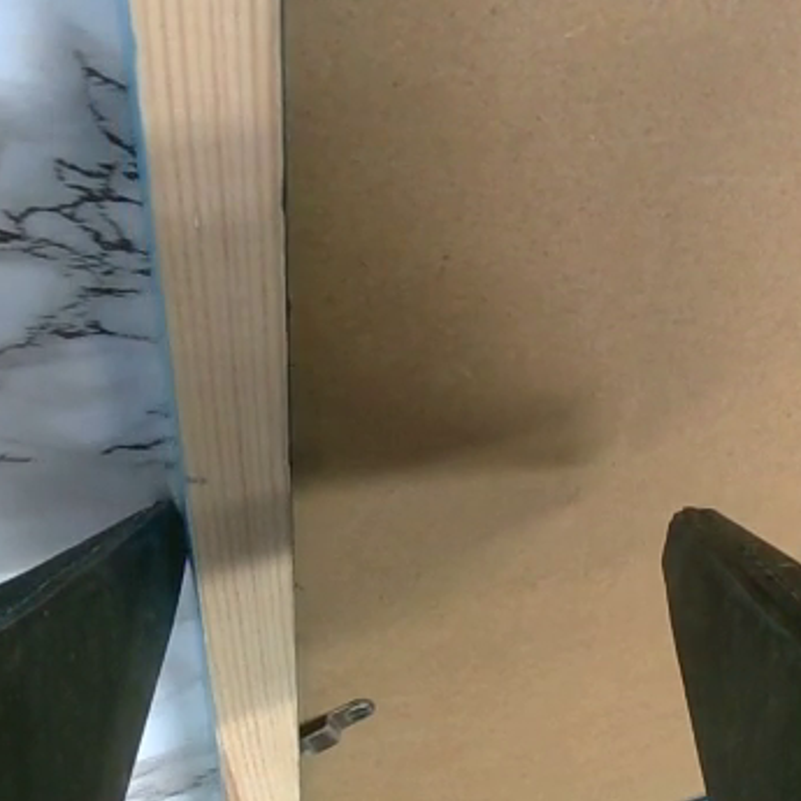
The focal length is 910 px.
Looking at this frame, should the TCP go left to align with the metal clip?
Yes.
